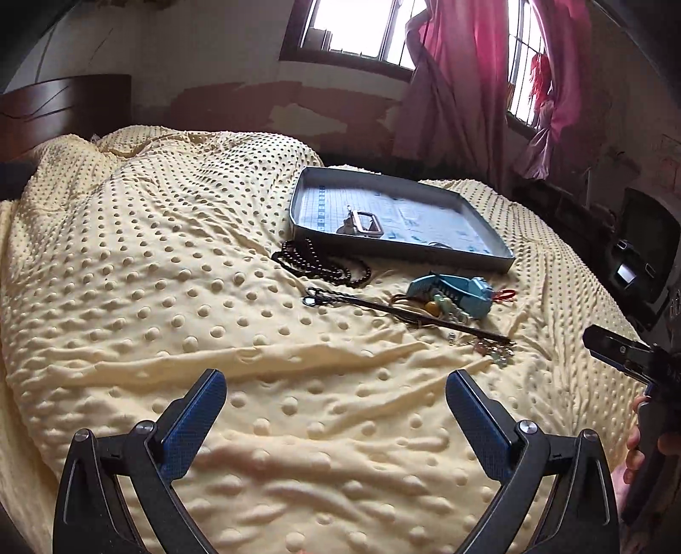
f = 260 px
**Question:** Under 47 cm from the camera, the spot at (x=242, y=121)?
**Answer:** nope

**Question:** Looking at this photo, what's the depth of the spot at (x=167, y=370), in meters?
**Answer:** It's 0.131 m away.

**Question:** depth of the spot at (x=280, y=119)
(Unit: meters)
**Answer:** The spot at (x=280, y=119) sits about 1.048 m away.

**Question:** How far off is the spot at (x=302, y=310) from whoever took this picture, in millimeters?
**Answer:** That's 211 mm.

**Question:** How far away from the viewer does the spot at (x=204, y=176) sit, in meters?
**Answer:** It's roughly 0.387 m from the lens.

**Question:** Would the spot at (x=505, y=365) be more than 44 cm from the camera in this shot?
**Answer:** nope

